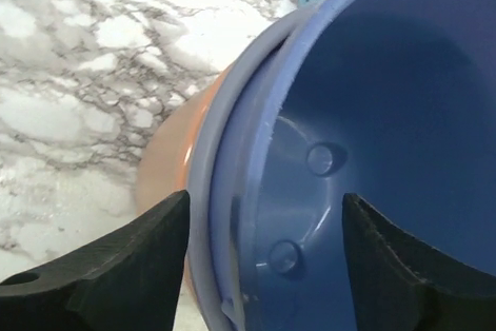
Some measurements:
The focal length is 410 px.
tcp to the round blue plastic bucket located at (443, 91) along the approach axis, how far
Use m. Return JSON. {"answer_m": 0.115}
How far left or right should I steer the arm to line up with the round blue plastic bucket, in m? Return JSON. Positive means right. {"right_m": 0.108}
